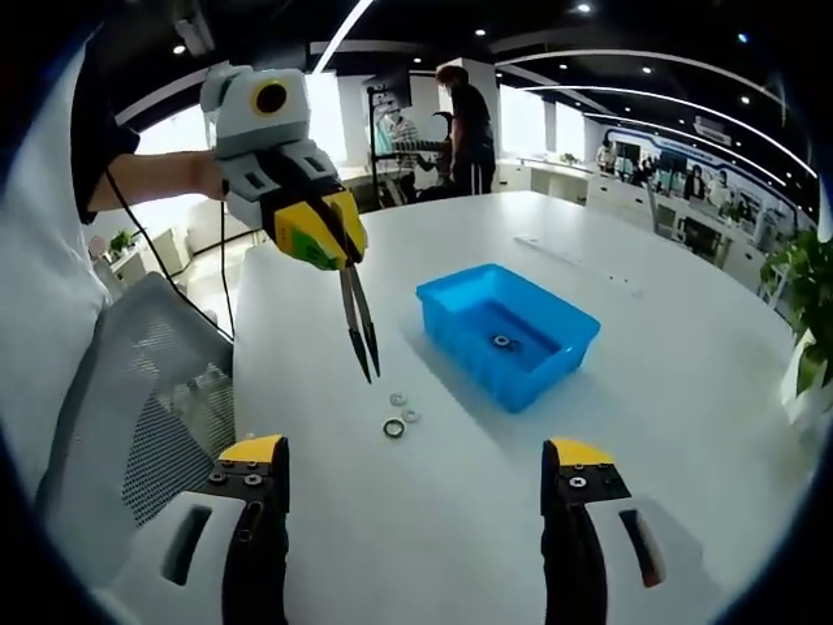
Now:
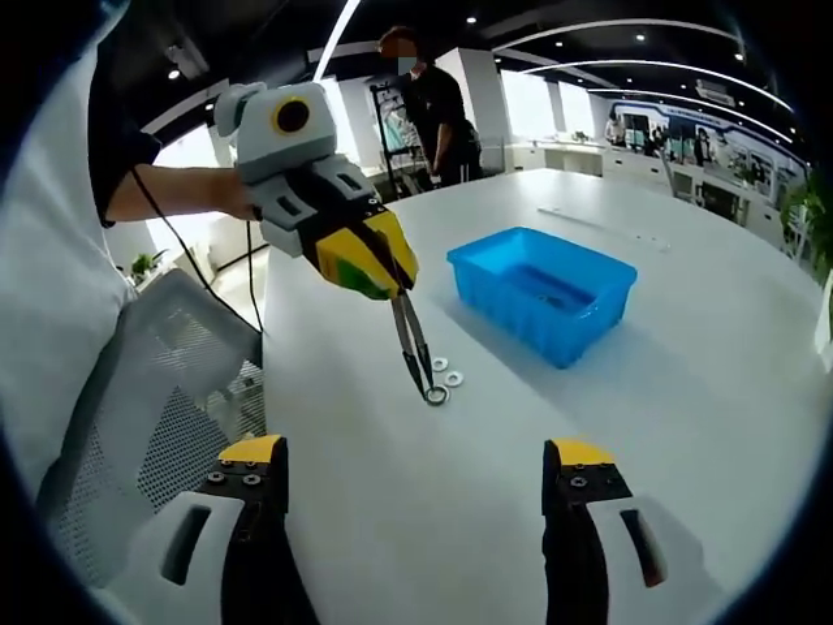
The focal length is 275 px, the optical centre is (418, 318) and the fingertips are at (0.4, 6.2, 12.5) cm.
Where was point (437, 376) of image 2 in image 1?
[396, 408]
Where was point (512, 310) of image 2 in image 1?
[472, 352]
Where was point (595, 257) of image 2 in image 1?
[561, 305]
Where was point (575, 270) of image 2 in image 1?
[541, 314]
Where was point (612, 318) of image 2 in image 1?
[569, 366]
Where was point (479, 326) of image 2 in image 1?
[441, 364]
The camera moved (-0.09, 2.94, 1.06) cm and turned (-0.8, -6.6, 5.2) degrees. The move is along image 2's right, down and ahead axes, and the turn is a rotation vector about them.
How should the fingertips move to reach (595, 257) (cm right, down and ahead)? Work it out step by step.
In image 1: (561, 305)
Lens distortion: too large to triangulate
Depth by eye ≈ 23.3 cm
Right of the camera ≈ 18.0 cm
Down from the camera ≈ -6.2 cm
From the fingertips = (right, down, depth) - fingertips = (18.0, -6.2, 23.3) - (0.4, 6.2, 12.5) = (17.6, -12.4, 10.8) cm
Between the fingers? no
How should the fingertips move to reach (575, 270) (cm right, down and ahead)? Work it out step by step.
In image 1: (541, 314)
Lens distortion: too large to triangulate
Depth by eye ≈ 26.2 cm
Right of the camera ≈ 17.2 cm
Down from the camera ≈ -5.3 cm
From the fingertips = (right, down, depth) - fingertips = (17.2, -5.3, 26.2) - (0.4, 6.2, 12.5) = (16.8, -11.5, 13.7) cm
Between the fingers? no
